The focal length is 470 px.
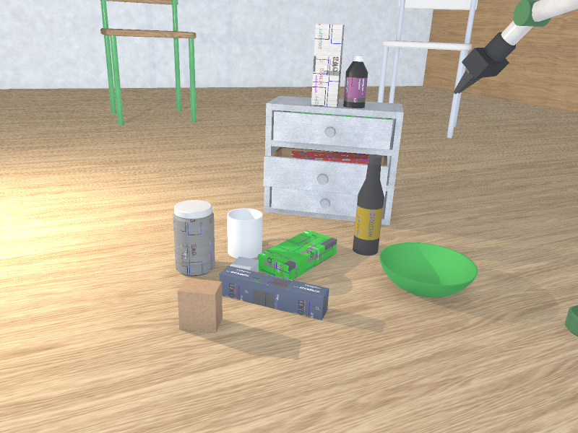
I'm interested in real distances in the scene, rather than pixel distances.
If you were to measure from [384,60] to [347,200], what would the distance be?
4.735 feet

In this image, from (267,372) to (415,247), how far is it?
488 millimetres

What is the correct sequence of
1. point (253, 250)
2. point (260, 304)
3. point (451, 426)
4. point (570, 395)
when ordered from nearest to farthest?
point (451, 426)
point (570, 395)
point (260, 304)
point (253, 250)

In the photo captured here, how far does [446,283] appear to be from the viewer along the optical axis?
983 millimetres

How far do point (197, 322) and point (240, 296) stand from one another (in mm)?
121

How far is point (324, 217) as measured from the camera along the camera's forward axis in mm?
1319

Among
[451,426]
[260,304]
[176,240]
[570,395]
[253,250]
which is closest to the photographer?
[451,426]

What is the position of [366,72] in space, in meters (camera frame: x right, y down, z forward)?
(0.196, -0.364, 1.197)

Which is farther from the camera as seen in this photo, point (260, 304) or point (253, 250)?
point (253, 250)

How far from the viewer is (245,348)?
2.509 feet

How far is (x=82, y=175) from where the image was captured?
1609mm

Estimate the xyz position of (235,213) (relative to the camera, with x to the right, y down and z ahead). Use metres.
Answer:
(-0.125, -0.008, 1.096)

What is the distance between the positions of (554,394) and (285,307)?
44.1 cm

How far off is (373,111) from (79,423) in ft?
3.04

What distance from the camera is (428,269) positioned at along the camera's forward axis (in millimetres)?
1029

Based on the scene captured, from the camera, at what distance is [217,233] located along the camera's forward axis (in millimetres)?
1193

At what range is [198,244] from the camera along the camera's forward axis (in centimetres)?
95.2

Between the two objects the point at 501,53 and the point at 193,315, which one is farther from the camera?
the point at 501,53

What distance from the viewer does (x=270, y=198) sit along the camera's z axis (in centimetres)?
134.3

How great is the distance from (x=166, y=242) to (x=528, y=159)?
1683 millimetres

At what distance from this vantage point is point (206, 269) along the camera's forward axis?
98.2 centimetres

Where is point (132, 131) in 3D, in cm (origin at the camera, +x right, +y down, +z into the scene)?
(-75.9, -41.2, 229.9)

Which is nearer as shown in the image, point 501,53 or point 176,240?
point 176,240
